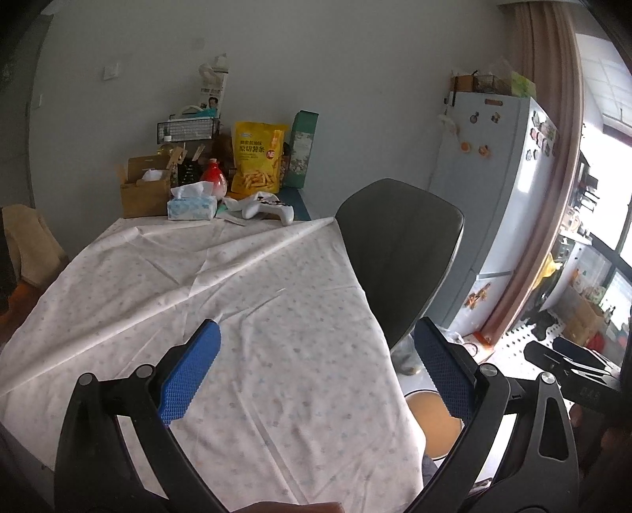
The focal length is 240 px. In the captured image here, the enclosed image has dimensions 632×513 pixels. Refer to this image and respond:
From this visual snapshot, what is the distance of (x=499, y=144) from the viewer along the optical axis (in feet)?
2.520

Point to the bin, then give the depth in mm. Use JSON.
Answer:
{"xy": [431, 422], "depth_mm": 593}

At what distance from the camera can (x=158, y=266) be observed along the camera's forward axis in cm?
43.0

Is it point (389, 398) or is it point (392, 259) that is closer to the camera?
point (389, 398)

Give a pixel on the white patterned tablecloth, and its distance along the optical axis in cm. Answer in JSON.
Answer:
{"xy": [237, 296], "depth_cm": 41.0}

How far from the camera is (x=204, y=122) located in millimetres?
798

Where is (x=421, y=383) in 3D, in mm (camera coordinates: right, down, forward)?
(549, 689, 1056)

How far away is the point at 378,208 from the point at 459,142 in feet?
2.166

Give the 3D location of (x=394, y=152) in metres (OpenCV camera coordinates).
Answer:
(0.405, -0.524, 1.153)

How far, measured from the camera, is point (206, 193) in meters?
0.645

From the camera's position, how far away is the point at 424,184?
49.86 inches

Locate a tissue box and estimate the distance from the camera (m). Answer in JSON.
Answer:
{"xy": [192, 207], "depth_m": 0.610}

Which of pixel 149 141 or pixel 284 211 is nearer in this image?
pixel 284 211

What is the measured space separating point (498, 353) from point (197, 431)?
72.23 inches

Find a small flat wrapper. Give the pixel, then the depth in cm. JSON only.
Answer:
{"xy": [233, 219], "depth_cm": 66.5}

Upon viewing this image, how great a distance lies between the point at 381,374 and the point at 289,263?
30.7 cm

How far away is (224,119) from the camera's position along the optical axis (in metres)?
0.920

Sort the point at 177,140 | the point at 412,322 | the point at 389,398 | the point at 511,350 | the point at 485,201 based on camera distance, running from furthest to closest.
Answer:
the point at 511,350 > the point at 485,201 > the point at 177,140 > the point at 412,322 > the point at 389,398

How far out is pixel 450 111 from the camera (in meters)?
1.011

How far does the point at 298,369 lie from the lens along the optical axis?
0.304 m

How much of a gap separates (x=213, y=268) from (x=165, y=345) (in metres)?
0.204
